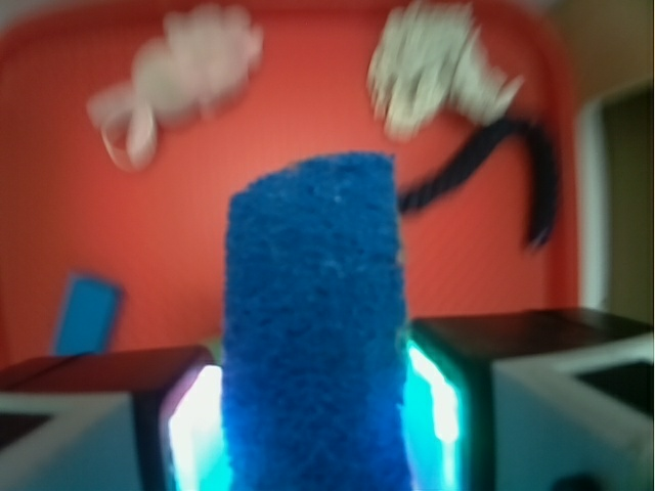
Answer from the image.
**Estimate how far the point at <69, 24> lies from the point at <394, 120> in the physical scene. Give it in cm. Number only.**
22.5

**If you stretched a string from the point at <31, 274> straight to the point at <482, 62>, how long would it be, in cm? Number only.**
34.5

**Taking 10 centimetres as the threshold, is the point at <461, 121> beyond it from the camera?**
Yes.

